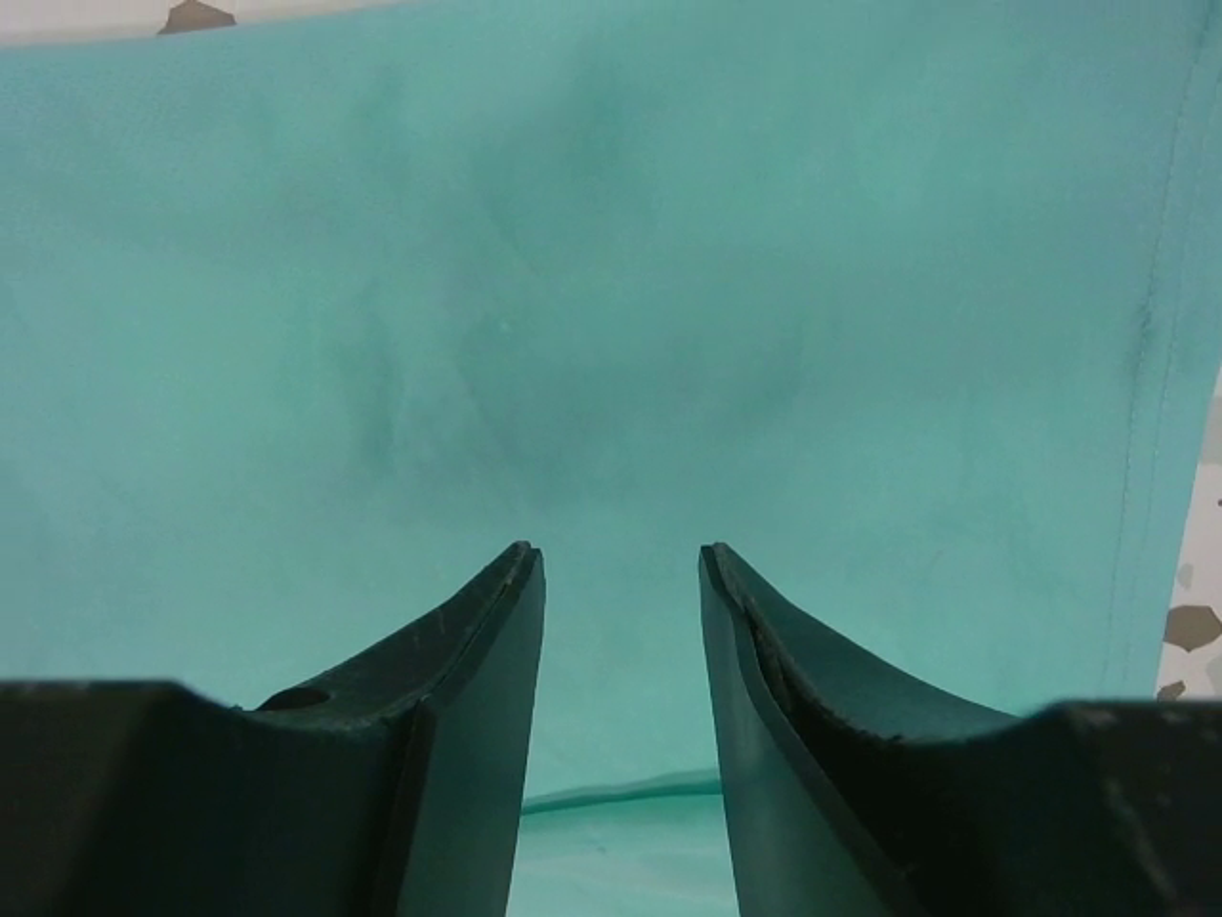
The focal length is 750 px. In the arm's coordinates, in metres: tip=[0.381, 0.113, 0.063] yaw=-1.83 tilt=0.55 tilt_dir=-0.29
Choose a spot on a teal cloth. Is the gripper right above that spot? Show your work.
Teal cloth: pixel (837, 291)
Where the gripper would land: (617, 476)
Gap right in the image ≈ 0.053 m
Gap up in the image ≈ 0.048 m
Image right, in the arm's axes = (cos(yaw), sin(yaw)) = (cos(-1.83), sin(-1.83)) = (-0.256, -0.967)
Image up, in the arm's axes = (-sin(yaw), cos(yaw)) = (0.967, -0.256)
Move = gap right * image right + gap up * image up = 0.053 * (-0.256, -0.967) + 0.048 * (0.967, -0.256) = (0.033, -0.064) m
New position = tip + move = (0.381, 0.113) + (0.033, -0.064) = (0.414, 0.049) m
Length of the move = sqrt(0.033^2 + (-0.064)^2) = 0.072 m
Lined up (within 0.02 m)? 0.072 >= 0.02, so no
